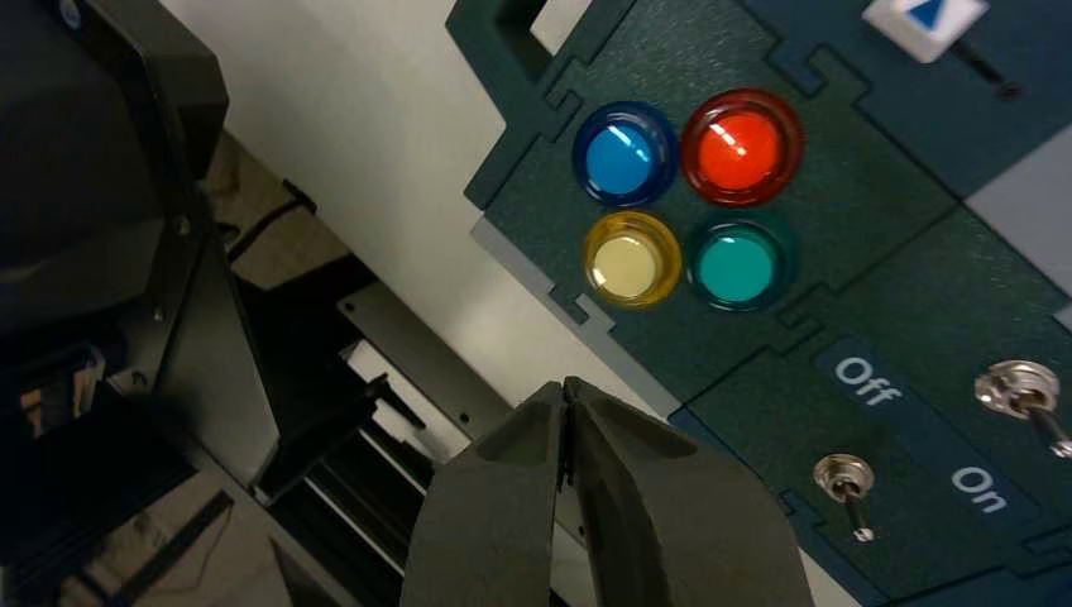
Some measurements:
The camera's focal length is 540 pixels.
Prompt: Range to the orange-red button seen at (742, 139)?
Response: approximately 14.8 centimeters

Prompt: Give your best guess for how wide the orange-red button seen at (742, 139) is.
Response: approximately 3.2 centimeters

